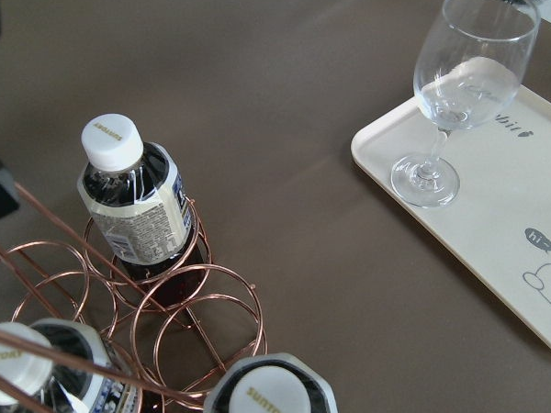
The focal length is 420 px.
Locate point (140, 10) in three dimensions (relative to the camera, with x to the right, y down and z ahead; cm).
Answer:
(-20.8, -30.3, 65.3)

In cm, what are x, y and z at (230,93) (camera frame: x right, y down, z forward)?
(-5.7, -14.6, 54.5)

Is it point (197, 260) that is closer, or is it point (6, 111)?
point (197, 260)

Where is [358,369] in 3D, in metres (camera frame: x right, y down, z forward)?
(0.070, 0.138, 0.361)

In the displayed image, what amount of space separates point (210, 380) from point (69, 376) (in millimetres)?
189

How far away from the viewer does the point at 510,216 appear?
16.67 inches

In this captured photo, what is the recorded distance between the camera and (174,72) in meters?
0.573

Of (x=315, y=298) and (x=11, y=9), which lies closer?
(x=315, y=298)

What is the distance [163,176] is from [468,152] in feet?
1.149

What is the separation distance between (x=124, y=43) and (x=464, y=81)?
1.623ft

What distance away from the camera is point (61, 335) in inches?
8.25

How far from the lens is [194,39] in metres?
0.606

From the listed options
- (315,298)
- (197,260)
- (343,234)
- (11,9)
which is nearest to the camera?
(197,260)

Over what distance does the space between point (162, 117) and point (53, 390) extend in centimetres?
39.7

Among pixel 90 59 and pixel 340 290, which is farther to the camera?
pixel 90 59

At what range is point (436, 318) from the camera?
0.378 meters

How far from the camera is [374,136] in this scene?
0.485m

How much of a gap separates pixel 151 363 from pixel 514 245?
35.4 centimetres

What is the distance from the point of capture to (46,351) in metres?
0.178

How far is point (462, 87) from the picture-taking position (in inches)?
11.98

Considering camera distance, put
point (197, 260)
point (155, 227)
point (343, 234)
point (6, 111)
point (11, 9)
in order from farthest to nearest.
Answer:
point (11, 9)
point (6, 111)
point (343, 234)
point (197, 260)
point (155, 227)

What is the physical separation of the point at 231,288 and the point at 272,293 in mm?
39

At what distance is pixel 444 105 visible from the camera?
1.053 ft
